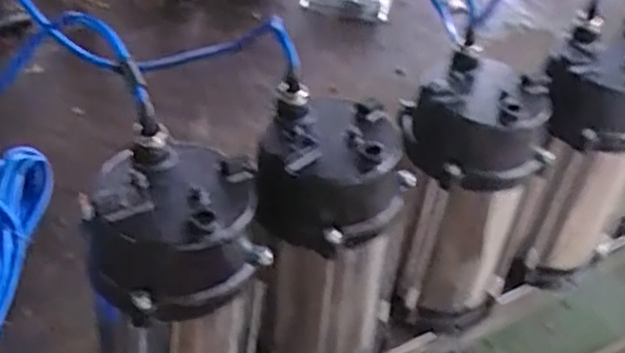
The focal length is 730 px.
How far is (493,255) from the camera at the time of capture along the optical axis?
69.7 centimetres

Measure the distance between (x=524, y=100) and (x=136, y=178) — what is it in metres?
0.338

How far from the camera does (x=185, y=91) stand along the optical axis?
953 mm

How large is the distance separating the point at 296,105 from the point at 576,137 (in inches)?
10.87

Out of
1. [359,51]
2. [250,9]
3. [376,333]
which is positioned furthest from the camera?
[359,51]

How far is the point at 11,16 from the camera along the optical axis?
3.524 feet

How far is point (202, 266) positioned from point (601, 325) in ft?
4.948

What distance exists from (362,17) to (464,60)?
51.7cm

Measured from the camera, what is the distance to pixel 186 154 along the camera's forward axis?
0.529 m

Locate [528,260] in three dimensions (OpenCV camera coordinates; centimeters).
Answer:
(22.6, 8.7, 77.2)

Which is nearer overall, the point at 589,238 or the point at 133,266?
the point at 133,266

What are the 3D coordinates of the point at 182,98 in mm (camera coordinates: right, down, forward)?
(-169, -102, 952)

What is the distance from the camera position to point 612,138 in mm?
672

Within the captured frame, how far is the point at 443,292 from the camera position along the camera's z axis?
0.763 m

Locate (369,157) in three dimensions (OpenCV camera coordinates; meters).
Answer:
(0.043, -0.014, 0.546)

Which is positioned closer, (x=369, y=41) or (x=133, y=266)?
(x=133, y=266)

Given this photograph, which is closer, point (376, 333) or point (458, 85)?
point (458, 85)

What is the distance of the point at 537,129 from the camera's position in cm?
61.9

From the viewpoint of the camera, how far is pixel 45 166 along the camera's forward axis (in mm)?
801

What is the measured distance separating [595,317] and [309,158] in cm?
145.8

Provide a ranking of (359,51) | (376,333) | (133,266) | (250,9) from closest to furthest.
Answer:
(133,266) < (376,333) < (250,9) < (359,51)

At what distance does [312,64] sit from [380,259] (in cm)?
60.0

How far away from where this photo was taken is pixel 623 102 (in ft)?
2.157
